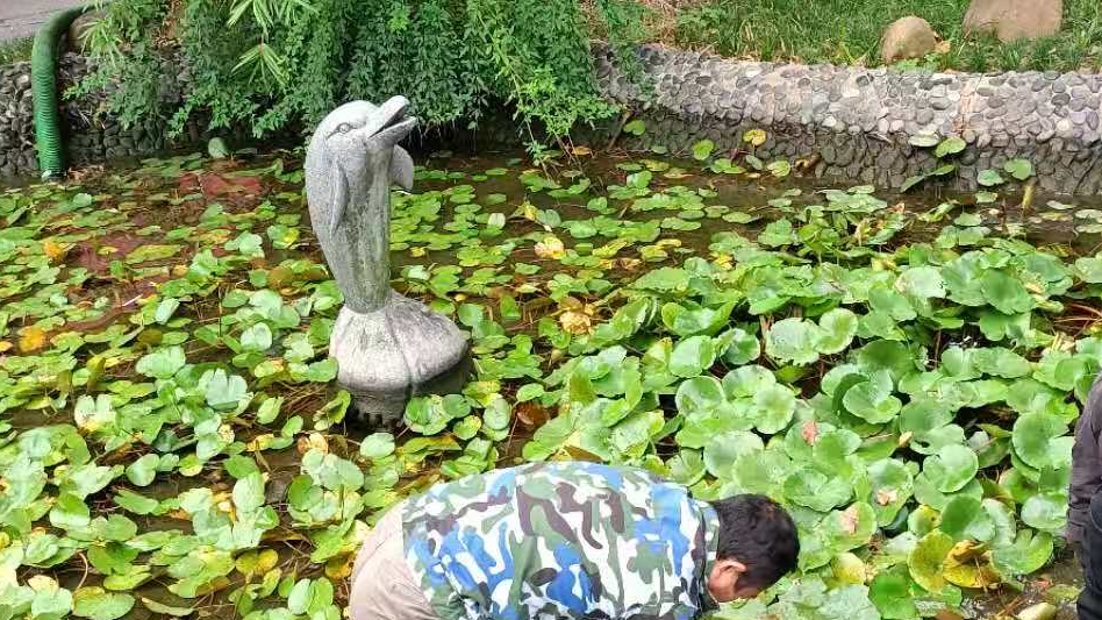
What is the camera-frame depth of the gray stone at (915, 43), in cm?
681.2
